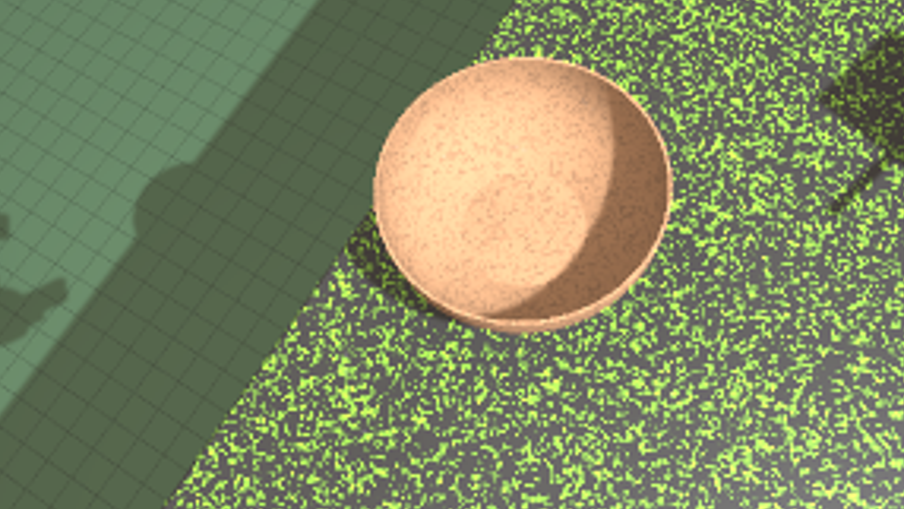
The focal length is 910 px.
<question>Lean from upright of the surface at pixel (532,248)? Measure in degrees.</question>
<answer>90</answer>
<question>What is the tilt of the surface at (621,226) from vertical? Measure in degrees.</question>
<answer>52</answer>
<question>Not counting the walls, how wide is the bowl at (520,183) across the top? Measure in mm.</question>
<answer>111</answer>
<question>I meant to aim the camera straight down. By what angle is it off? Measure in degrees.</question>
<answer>23</answer>
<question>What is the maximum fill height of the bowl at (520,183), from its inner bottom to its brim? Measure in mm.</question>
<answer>42</answer>
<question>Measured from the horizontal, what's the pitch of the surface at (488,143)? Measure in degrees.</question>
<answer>36</answer>
